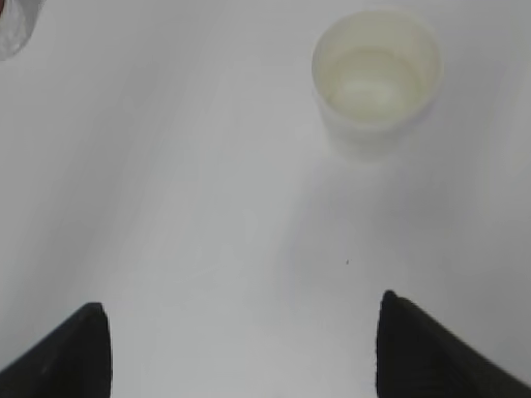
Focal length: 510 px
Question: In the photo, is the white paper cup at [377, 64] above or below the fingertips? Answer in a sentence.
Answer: In the photo, the white paper cup at [377, 64] is above the fingertips.

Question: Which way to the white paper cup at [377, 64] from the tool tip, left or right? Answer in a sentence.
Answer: Aligning the TCP with the white paper cup at [377, 64] requires a shift to the right.

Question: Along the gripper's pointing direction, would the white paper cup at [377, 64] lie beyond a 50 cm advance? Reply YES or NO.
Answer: NO.

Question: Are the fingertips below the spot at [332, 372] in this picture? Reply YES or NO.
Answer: NO.

